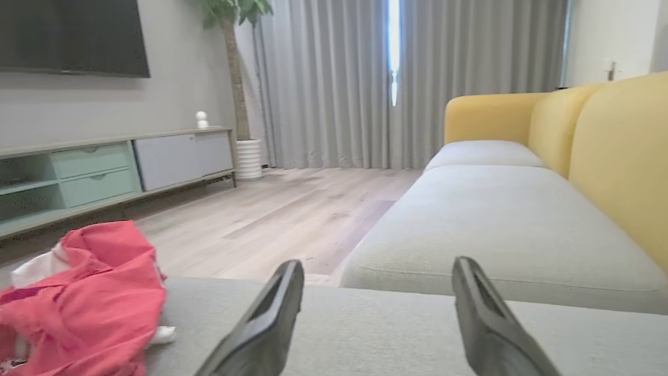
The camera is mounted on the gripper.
Input: Quick one: depth of the spot at (242, 150)?
Output: 3.46 metres, roughly.
Input: Say how far the spot at (176, 153) is from the spot at (242, 150).
Output: Roughly 0.86 metres in a straight line.
Input: Find the distance between the spot at (591, 336) and the spot at (267, 98).
Output: About 4.10 metres apart.
Input: Let me know the depth of the spot at (311, 151).
Output: About 4.10 metres.
Input: Tell me: the spot at (591, 336) or the spot at (658, 250), which is nearer the camera?
Output: Should be the spot at (591, 336).
Input: Say the depth of the spot at (176, 153).
Output: Approximately 2.65 metres.
Input: Need depth of the spot at (533, 147) from the camera.
Output: Roughly 2.15 metres from the viewpoint.
Input: distance the spot at (658, 250) and the spot at (311, 151)
Output: They're about 3.63 metres apart.
